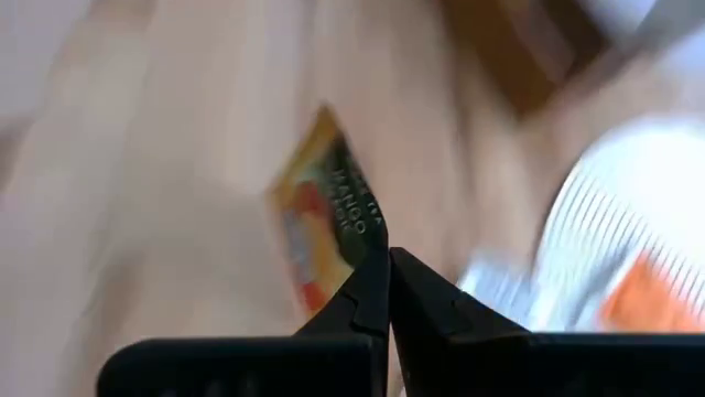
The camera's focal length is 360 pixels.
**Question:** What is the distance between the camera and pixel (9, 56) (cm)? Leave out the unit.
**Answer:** 17.3

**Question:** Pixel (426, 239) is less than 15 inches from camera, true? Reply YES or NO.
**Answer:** YES

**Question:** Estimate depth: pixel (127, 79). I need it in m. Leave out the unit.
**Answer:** 0.184

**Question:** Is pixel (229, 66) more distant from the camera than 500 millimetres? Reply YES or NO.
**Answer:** NO

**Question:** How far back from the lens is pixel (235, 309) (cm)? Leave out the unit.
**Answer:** 15.9

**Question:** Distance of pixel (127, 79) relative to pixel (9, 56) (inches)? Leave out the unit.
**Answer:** 2.0

